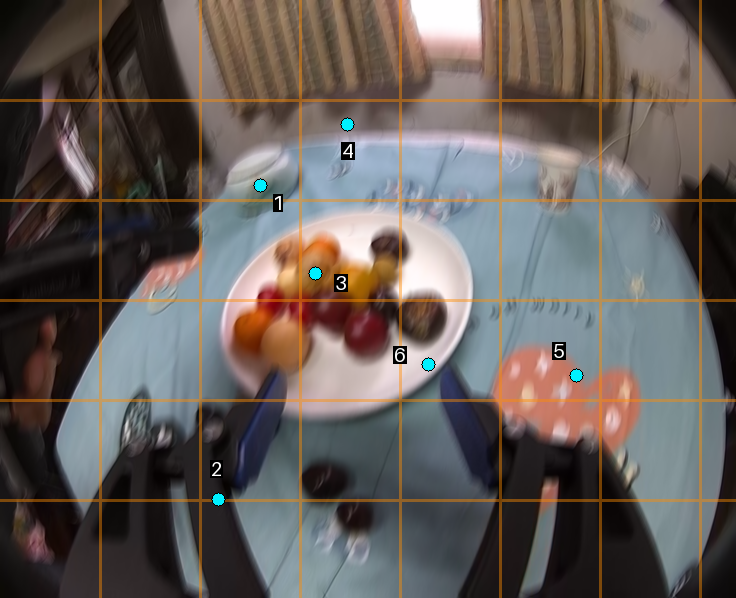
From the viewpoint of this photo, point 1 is 42 cm away.
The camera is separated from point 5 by 19 cm.
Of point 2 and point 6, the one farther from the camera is point 6.
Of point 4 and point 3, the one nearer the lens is point 3.
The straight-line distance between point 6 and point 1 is 39 cm.
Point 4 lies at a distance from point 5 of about 116 cm.
